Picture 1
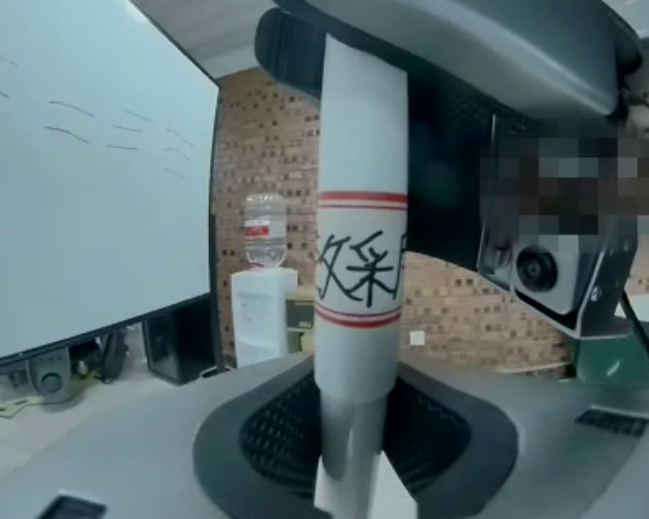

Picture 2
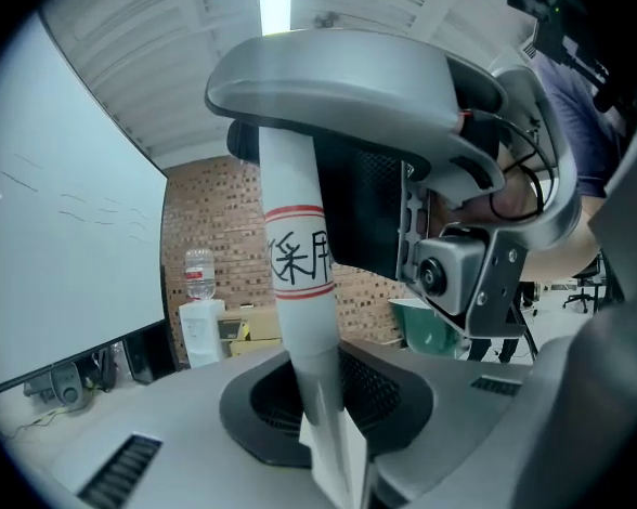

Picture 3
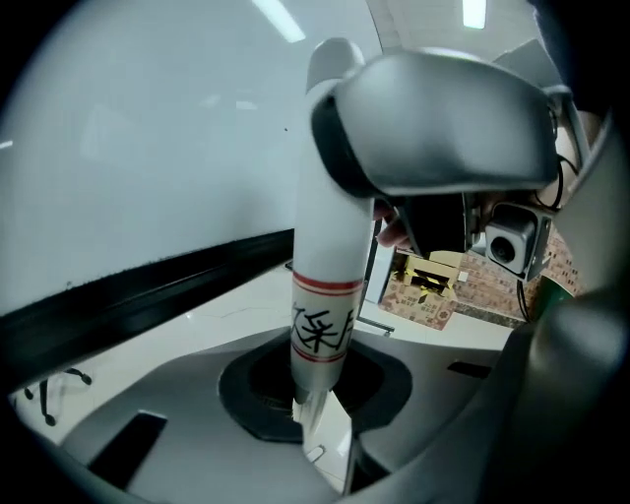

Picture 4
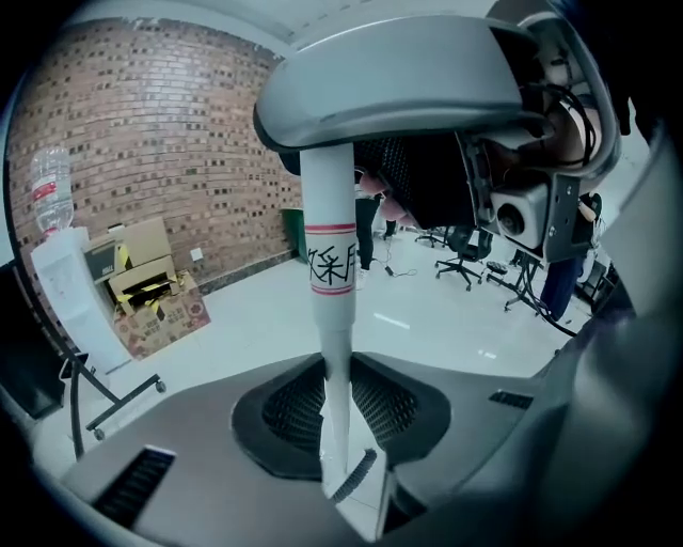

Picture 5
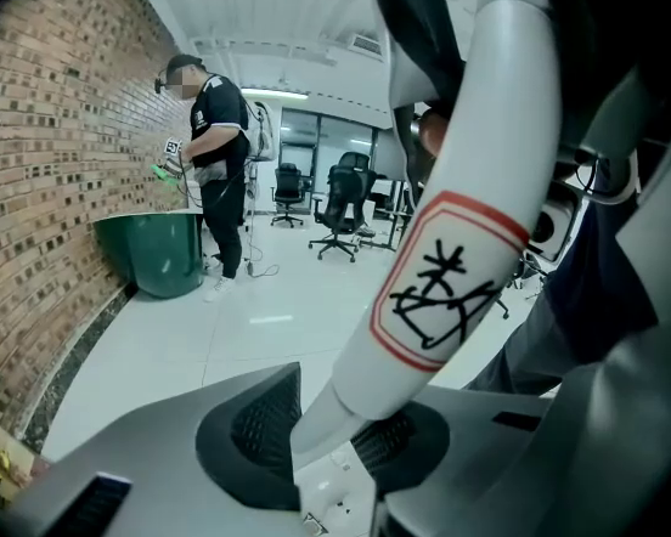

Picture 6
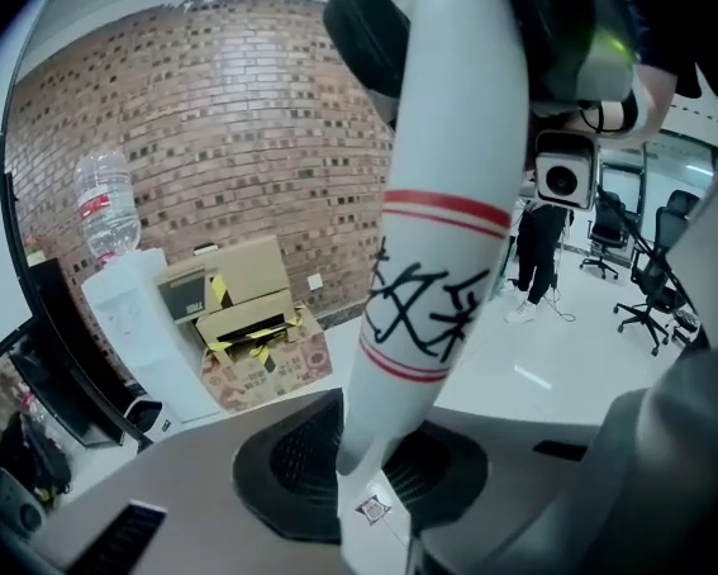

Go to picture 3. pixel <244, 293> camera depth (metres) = 1.27
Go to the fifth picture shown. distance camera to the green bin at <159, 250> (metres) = 0.80
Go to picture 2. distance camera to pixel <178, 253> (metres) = 1.43
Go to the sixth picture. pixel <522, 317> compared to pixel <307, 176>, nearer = pixel <307, 176>
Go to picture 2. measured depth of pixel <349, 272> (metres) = 1.67
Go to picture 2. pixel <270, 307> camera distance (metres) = 1.43
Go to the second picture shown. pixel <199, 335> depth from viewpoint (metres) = 1.07
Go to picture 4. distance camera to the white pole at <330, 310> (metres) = 0.07
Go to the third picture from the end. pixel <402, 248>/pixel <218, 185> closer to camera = pixel <218, 185>
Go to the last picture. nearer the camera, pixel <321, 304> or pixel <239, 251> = pixel <239, 251>
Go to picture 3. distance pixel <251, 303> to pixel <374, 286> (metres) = 1.08
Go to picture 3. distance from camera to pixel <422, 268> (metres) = 0.96
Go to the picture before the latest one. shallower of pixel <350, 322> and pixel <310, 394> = pixel <310, 394>
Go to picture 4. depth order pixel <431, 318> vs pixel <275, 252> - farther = pixel <275, 252>
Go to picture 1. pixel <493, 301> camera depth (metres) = 1.35
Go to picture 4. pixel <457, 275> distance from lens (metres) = 1.86
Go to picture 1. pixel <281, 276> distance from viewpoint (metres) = 1.38
